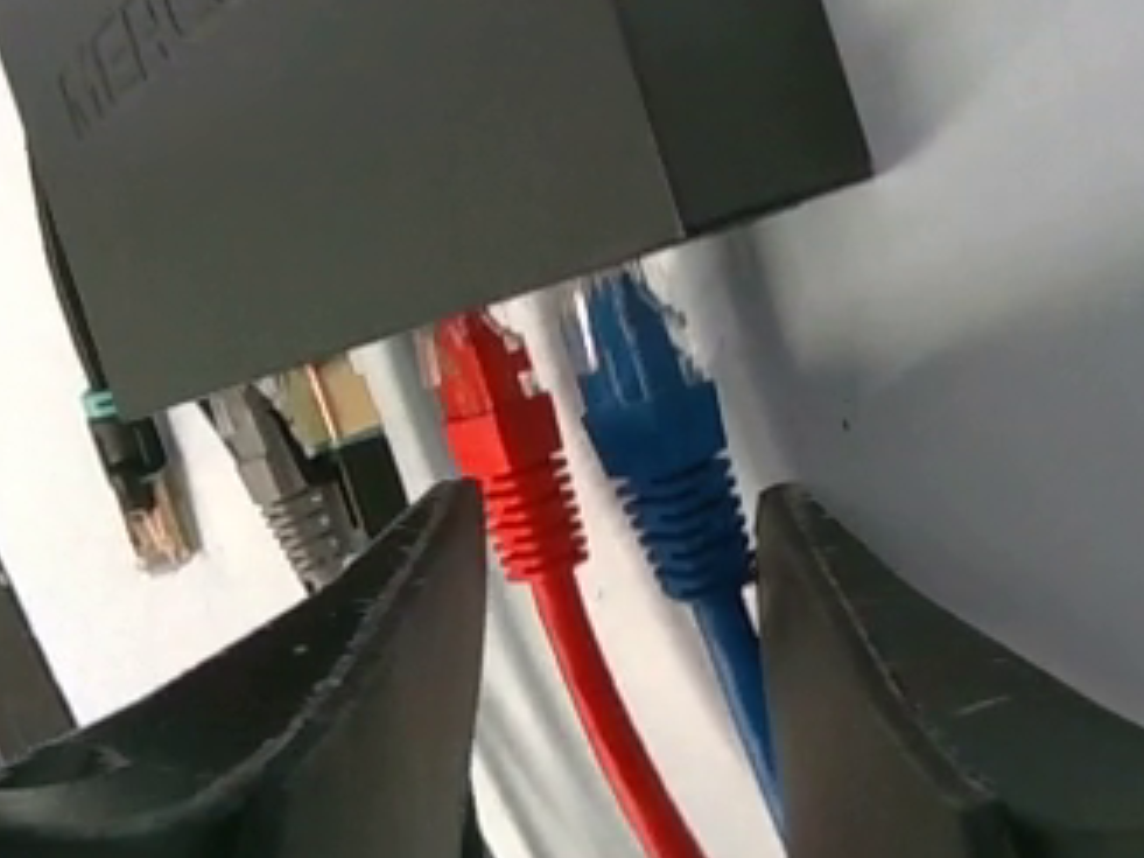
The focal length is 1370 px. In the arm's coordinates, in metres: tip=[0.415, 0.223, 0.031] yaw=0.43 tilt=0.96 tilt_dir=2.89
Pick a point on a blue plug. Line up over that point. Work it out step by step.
Blue plug: at (662, 436)
Spot straight below the gripper: (620, 509)
Offset right in the picture ≈ 0.005 m
Offset up in the picture ≈ 0.010 m
Picture right, in the arm's axes = (cos(yaw), sin(yaw)) = (cos(0.43), sin(0.43)) = (0.909, 0.417)
Picture up, in the arm's axes = (-sin(yaw), cos(yaw)) = (-0.417, 0.909)
Move = offset right · picture right + offset up · picture up = 0.005 · (0.909, 0.417) + 0.010 · (-0.417, 0.909) = (0.000, 0.011) m
Goal = tip + move = (0.415, 0.223) + (0.000, 0.011) = (0.415, 0.234) m
Distance to move = √(0.000² + 0.011²) = 0.011 m
Lined up to begin with (within 0.02 m)? 0.011 < 0.02, so yes
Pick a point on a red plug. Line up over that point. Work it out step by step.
Red plug: at (505, 436)
Spot straight below the gripper: (620, 509)
Offset right in the picture ≈ -0.023 m
Offset up in the picture ≈ 0.001 m
Picture right, in the arm's axes = (cos(yaw), sin(yaw)) = (cos(0.43), sin(0.43)) = (0.909, 0.417)
Picture up, in the arm's axes = (-sin(yaw), cos(yaw)) = (-0.417, 0.909)
Move = offset right · picture right + offset up · picture up = -0.023 · (0.909, 0.417) + 0.001 · (-0.417, 0.909) = (-0.021, -0.009) m
Goal = tip + move = (0.415, 0.223) + (-0.021, -0.009) = (0.394, 0.214) m
Distance to move = √((-0.021)² + (-0.009)²) = 0.023 m
Lined up to begin with (within 0.02 m)? 0.023 ≥ 0.02, so no
